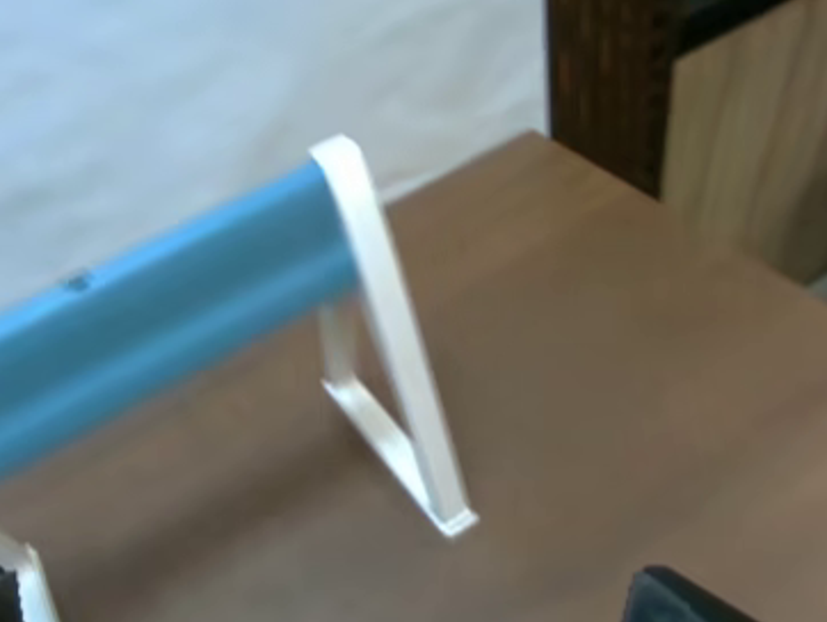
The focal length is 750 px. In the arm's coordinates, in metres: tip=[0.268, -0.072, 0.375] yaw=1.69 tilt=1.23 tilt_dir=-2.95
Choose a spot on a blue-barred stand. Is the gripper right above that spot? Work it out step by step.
Blue-barred stand: pixel (85, 344)
Where the gripper would land: below the image
Offset right in the image ≈ -0.147 m
Offset up in the image ≈ 0.192 m
Image right, in the arm's axes = (cos(yaw), sin(yaw)) = (cos(1.69), sin(1.69)) = (-0.119, 0.993)
Image up, in the arm's axes = (-sin(yaw), cos(yaw)) = (-0.993, -0.119)
Move = offset right × image right + offset up × image up = -0.147 × (-0.119, 0.993) + 0.192 × (-0.993, -0.119) = (-0.173, -0.169) m
Target = tip + move = (0.268, -0.072) + (-0.173, -0.169) = (0.095, -0.241) m
Distance to move = √((-0.173)² + (-0.169)²) = 0.242 m
Lined up (within 0.02 m)? 0.242 ≥ 0.02, so no
